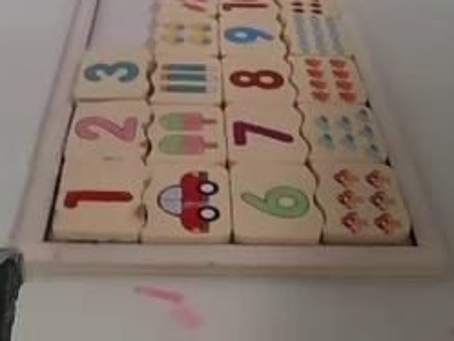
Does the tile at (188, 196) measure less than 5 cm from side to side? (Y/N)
Y

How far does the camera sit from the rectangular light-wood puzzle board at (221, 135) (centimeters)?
26

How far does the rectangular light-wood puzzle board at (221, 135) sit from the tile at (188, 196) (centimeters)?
4

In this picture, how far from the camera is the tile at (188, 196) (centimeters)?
23

